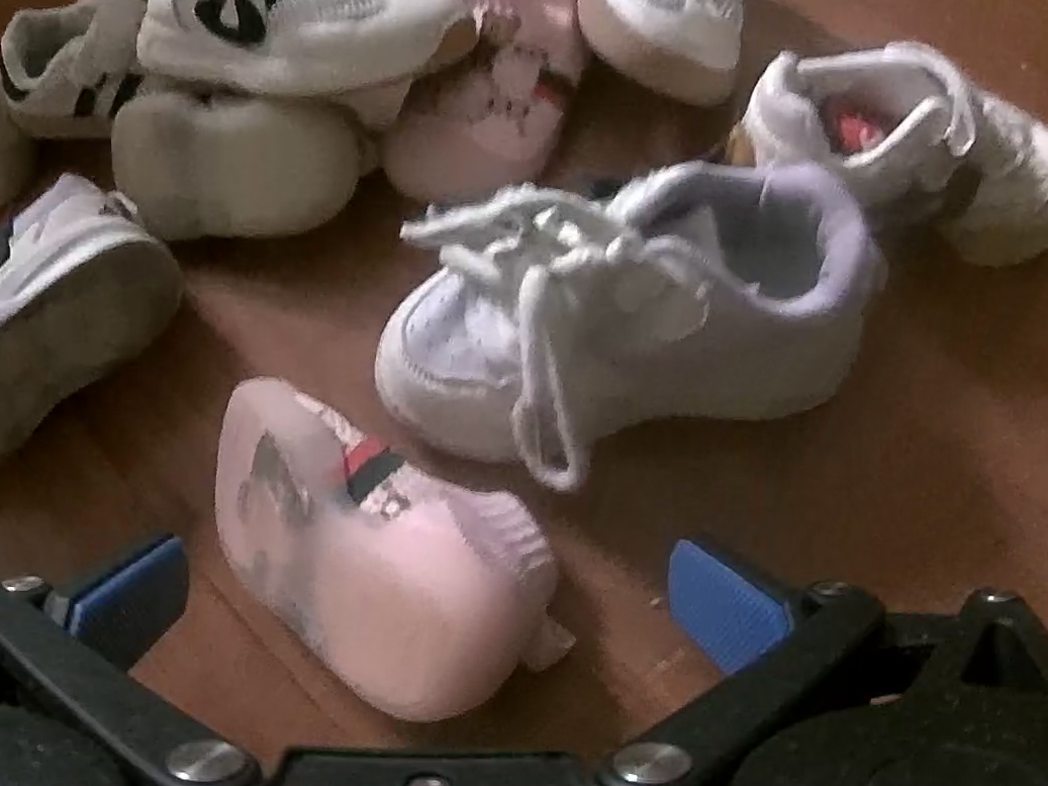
> Measured side to side, is the pink shoe seen at (417, 583) larger than 4 inches? Reply YES or NO.
NO
> From this vantage point, how far off is the pink shoe seen at (417, 583)? Round it. Don't use digits.
Eight inches
> Distance between the white sneaker seen at (709, 292) and the pink shoe seen at (417, 583) please
Round it. Don't use digits.
Four inches
> The white sneaker seen at (709, 292) is how far from the camera? Round it. Don't use digits.
Eight inches
